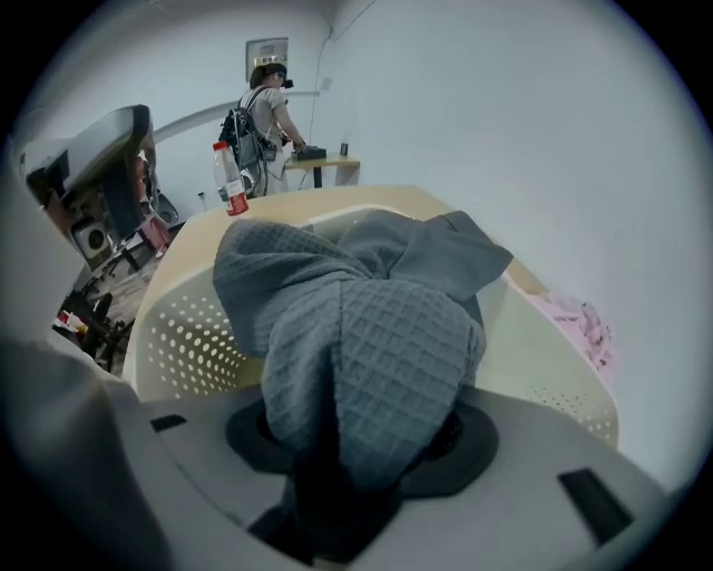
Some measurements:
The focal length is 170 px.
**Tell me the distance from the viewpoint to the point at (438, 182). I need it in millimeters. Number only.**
672

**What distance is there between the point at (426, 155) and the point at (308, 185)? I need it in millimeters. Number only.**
2104

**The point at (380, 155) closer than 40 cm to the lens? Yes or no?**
no

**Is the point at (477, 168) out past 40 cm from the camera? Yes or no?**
yes

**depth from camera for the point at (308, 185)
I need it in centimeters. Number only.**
225.3

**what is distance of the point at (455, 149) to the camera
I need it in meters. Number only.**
0.527

